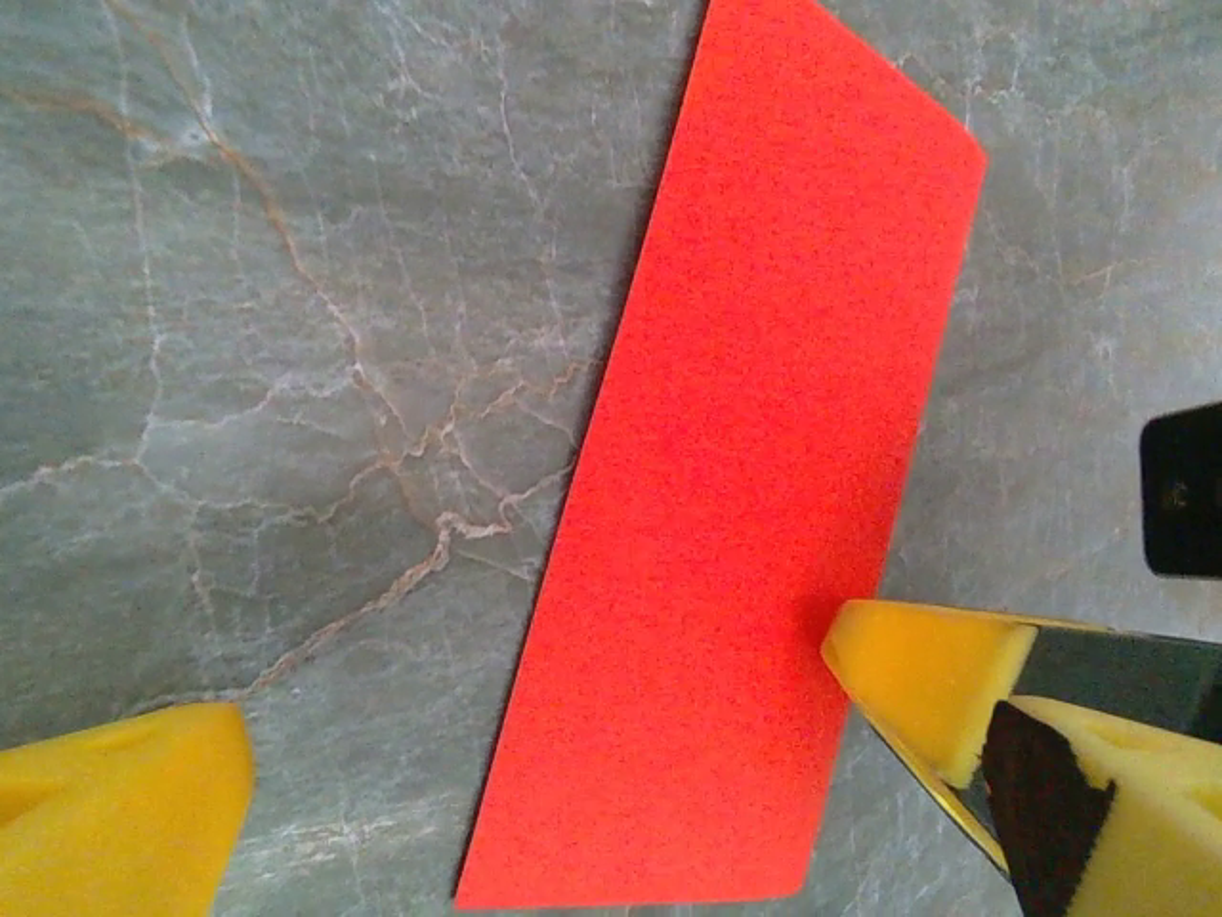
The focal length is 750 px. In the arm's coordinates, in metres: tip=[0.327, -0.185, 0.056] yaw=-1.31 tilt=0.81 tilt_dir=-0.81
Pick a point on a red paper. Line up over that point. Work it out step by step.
Red paper: at (676, 715)
Where the gripper would land: (438, 651)
Offset right in the picture ≈ 0.056 m
Offset up in the picture ≈ -0.028 m
Picture right, in the arm's axes = (cos(yaw), sin(yaw)) = (cos(-1.31), sin(-1.31)) = (0.258, -0.966)
Picture up, in the arm's axes = (-sin(yaw), cos(yaw)) = (0.966, 0.258)
Move = offset right × picture right + offset up × picture up = 0.056 × (0.258, -0.966) + (-0.028) × (0.966, 0.258) = (-0.013, -0.061) m
Target = tip + move = (0.327, -0.185) + (-0.013, -0.061) = (0.314, -0.246) m
Length of the move = √((-0.013)² + (-0.061)²) = 0.062 m
Lined up before moving (within 0.02 m)? 0.062 ≥ 0.02, so no
